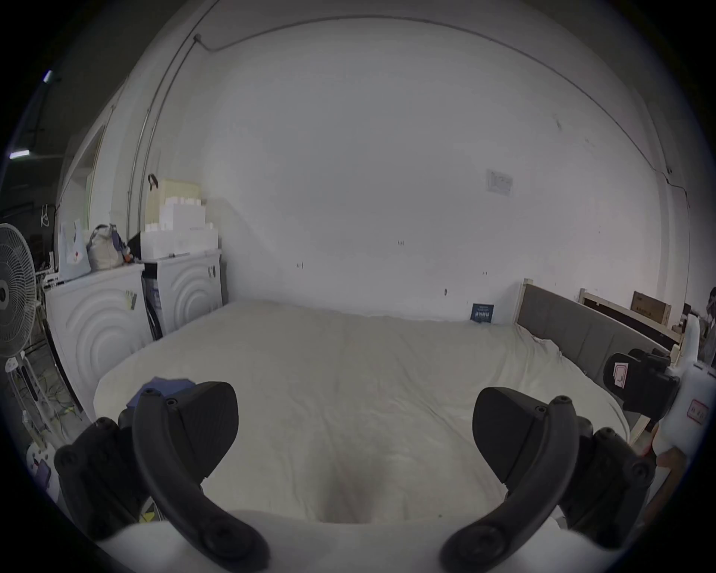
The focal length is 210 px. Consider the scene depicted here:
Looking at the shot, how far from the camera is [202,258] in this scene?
3.619 ft

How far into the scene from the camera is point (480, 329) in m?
1.13

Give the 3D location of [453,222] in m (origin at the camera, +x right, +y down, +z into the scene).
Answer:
(0.606, -0.413, 1.224)

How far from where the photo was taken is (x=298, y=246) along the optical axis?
4.414 feet

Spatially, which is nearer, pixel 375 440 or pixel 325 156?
pixel 375 440

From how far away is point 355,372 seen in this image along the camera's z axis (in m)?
0.71

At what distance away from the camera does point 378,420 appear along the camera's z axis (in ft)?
1.65

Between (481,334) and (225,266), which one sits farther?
(225,266)

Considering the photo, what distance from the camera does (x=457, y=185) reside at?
1168 millimetres

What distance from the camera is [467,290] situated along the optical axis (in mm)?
1303

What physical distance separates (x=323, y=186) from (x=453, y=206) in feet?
2.75

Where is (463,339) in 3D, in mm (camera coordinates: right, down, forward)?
(550, 275, 1003)

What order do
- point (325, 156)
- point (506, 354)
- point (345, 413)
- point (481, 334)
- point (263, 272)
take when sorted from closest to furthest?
1. point (345, 413)
2. point (506, 354)
3. point (481, 334)
4. point (325, 156)
5. point (263, 272)

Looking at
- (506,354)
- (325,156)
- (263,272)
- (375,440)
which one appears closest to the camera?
(375,440)

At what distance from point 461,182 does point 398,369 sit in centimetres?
118.7

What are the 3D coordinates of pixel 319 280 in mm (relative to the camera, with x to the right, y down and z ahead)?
(-257, -46, 1376)

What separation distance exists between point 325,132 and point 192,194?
3.355 feet

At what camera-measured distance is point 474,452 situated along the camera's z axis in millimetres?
372

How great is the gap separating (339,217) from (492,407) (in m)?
1.32

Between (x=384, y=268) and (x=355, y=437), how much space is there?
1022 mm

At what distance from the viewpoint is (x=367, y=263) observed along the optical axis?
1324mm

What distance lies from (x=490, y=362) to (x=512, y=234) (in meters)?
0.95

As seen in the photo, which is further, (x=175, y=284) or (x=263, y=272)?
(x=263, y=272)
